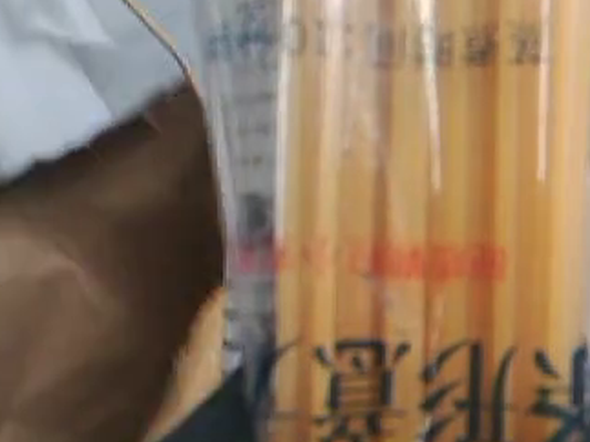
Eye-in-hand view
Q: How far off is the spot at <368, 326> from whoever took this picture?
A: 3.3 in
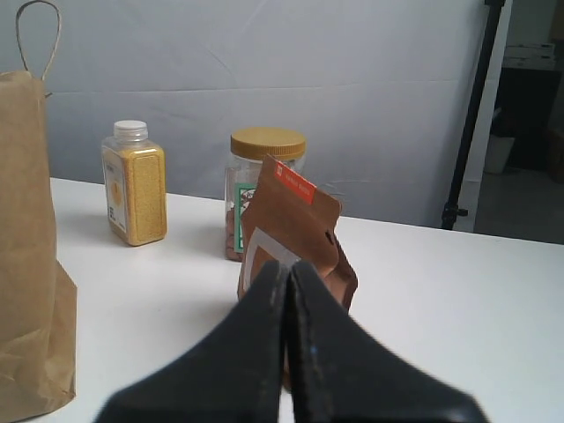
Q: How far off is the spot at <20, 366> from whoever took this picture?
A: 12.5 in
